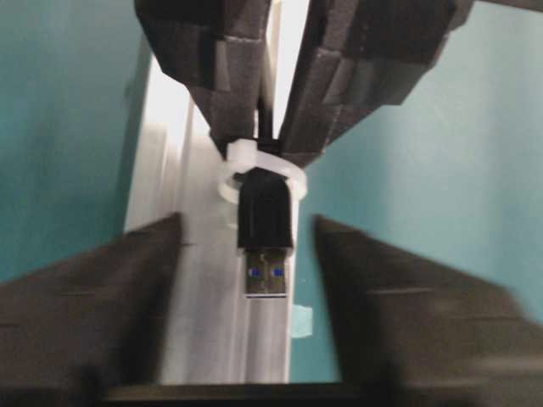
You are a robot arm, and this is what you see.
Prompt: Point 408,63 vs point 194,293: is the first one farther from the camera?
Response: No

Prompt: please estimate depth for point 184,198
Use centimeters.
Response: I'd say 19.6 centimetres.

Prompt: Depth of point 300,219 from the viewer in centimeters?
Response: I'd say 21.7 centimetres.

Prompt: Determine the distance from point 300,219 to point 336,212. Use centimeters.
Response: That's roughly 1.5 centimetres.

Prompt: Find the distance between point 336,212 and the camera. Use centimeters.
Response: Depth: 21.9 centimetres.

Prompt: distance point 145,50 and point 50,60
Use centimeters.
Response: Close to 4.0 centimetres.

